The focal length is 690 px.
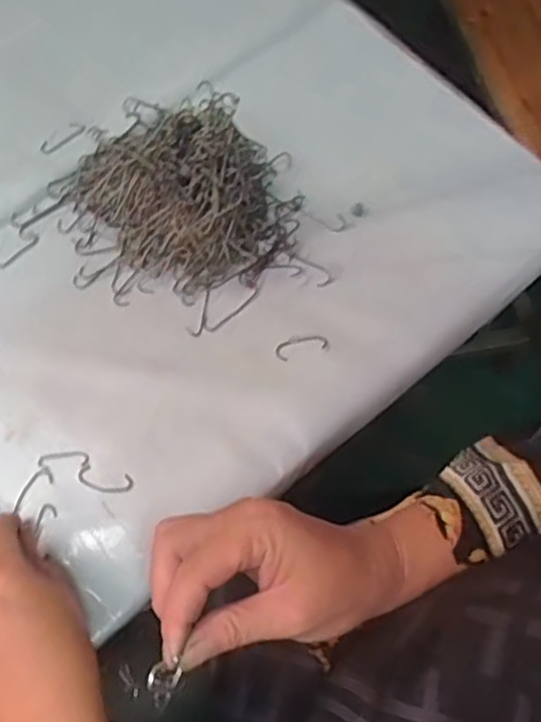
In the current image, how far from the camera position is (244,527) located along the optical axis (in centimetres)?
30.9

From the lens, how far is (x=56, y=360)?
436 millimetres

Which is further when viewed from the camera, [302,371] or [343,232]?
[343,232]

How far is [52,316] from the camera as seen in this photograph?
449 millimetres

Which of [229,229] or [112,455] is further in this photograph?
[229,229]

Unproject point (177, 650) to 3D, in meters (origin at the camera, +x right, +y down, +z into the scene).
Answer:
(-0.042, 0.128, 0.291)

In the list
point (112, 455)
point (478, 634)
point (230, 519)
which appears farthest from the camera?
point (112, 455)

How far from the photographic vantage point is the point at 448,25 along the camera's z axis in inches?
33.17

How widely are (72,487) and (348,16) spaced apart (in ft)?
1.384

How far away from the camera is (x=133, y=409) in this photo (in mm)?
430

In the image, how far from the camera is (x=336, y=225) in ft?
1.678

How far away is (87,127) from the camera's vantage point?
0.508m

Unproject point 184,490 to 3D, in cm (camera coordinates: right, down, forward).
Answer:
(-5.5, 8.1, 41.6)

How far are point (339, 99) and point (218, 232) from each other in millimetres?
197

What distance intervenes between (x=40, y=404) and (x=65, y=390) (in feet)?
0.061

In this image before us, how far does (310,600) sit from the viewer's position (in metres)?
0.306

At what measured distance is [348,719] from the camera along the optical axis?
30.2 cm

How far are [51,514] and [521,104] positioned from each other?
2.223 ft

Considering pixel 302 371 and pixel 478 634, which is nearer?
pixel 478 634

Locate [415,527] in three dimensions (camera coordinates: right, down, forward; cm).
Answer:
(6.7, 8.2, 34.5)

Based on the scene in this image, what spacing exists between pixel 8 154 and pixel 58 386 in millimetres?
185

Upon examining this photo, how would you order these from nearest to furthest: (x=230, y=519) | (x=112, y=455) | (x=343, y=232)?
1. (x=230, y=519)
2. (x=112, y=455)
3. (x=343, y=232)

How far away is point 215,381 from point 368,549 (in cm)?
16.1
